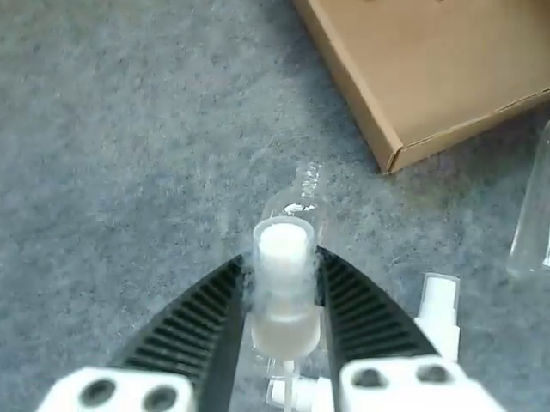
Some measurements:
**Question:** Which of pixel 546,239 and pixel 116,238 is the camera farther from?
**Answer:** Pixel 116,238

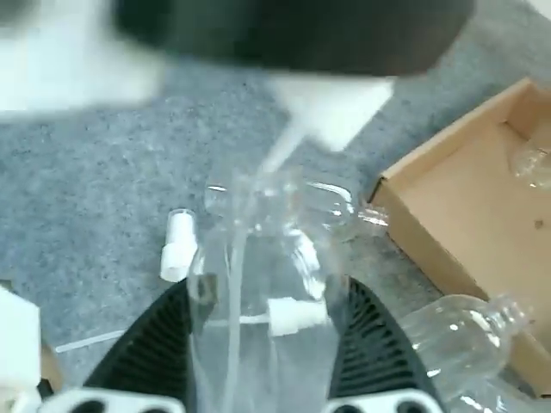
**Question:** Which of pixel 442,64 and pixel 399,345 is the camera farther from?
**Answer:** Pixel 442,64

